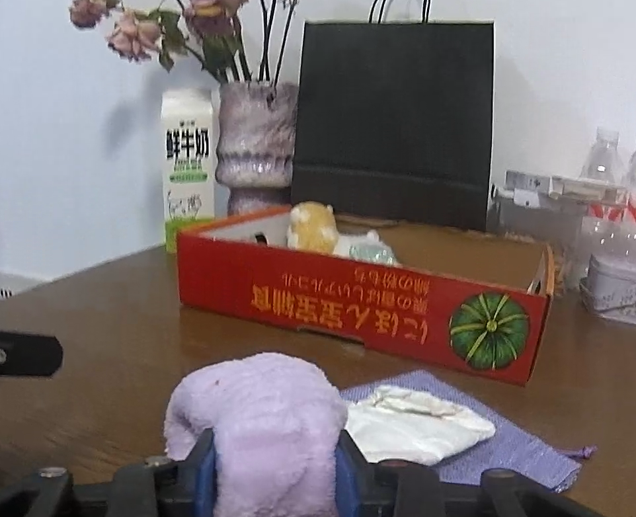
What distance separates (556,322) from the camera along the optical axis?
1.542 ft

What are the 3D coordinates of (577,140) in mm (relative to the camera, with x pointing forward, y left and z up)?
(595, -355, 171)

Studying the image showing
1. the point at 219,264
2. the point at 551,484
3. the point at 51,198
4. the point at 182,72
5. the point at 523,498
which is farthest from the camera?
the point at 51,198

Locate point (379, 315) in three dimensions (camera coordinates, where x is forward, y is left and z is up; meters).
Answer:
(0.365, -0.046, -0.042)

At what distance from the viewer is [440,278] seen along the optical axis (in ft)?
1.11

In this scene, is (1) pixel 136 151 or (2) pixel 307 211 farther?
(1) pixel 136 151

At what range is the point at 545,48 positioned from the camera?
1.919 ft

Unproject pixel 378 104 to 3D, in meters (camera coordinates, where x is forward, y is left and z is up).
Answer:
(0.582, -0.076, 0.190)

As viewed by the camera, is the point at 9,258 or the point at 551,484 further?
the point at 9,258

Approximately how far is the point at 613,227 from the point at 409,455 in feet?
1.64

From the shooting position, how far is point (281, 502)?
4.23 inches

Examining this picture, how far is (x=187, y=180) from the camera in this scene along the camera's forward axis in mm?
643

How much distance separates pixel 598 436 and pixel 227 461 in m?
0.26

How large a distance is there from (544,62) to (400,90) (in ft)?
0.74

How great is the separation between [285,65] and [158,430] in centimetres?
62.3

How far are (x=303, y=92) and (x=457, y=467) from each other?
513 millimetres

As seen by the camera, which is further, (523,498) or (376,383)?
(376,383)

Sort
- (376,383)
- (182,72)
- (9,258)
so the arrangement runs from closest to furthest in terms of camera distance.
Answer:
(376,383) → (182,72) → (9,258)

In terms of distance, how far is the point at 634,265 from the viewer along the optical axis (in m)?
0.51

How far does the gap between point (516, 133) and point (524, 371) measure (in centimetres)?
41.5

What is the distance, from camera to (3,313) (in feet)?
1.35

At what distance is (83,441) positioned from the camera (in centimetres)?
23.3

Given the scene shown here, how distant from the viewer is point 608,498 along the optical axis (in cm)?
20.3
